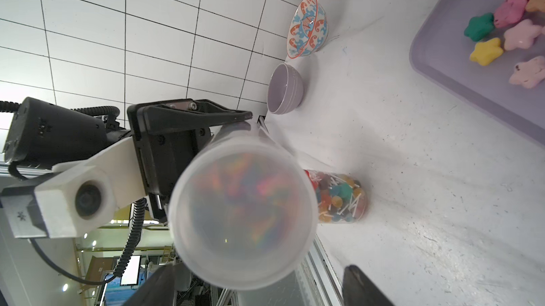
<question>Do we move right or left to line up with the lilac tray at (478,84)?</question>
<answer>That's right.</answer>
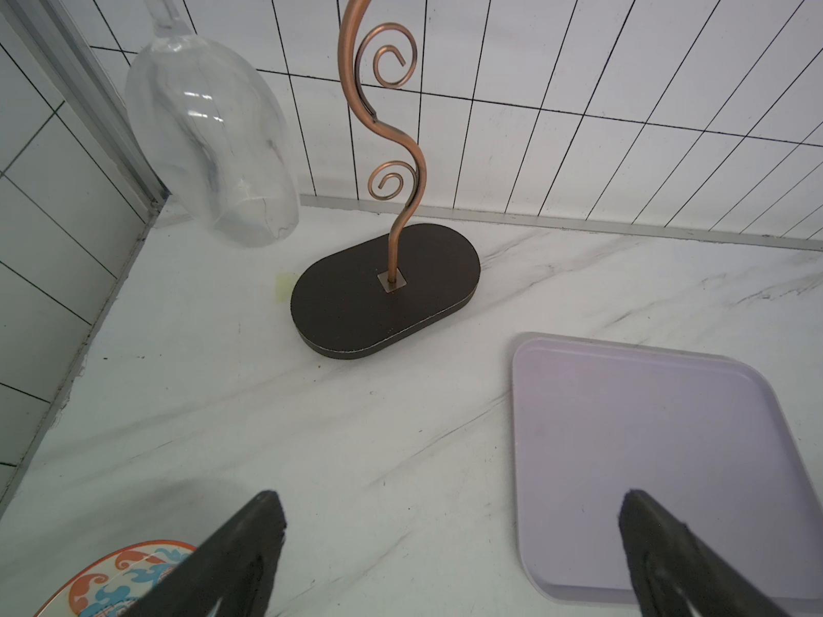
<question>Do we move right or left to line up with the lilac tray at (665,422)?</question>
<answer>That's right.</answer>
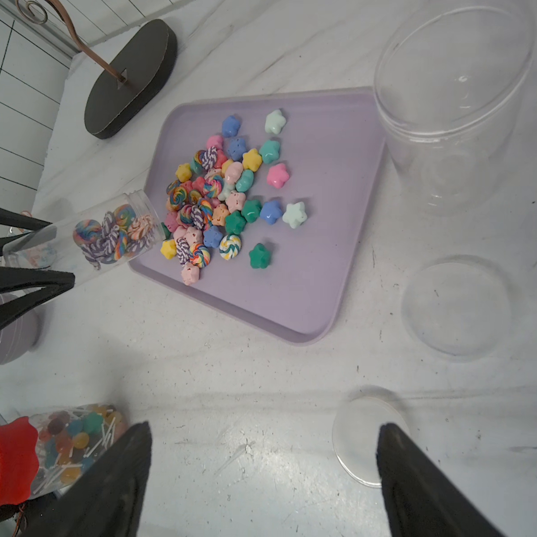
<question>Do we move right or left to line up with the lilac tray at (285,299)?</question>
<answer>That's right.</answer>
